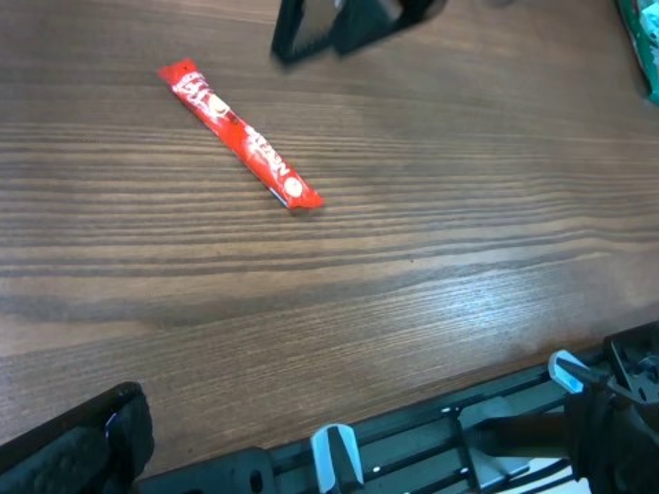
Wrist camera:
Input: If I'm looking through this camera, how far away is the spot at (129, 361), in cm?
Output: The spot at (129, 361) sits about 27.0cm away.
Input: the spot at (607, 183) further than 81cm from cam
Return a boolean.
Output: False
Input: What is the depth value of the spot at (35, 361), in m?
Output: About 0.256m from the camera.
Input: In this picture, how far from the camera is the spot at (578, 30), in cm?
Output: Maybe 61.2cm.
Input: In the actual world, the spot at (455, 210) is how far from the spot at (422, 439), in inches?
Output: Roughly 7.9in.
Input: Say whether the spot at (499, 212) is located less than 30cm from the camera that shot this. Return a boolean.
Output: False
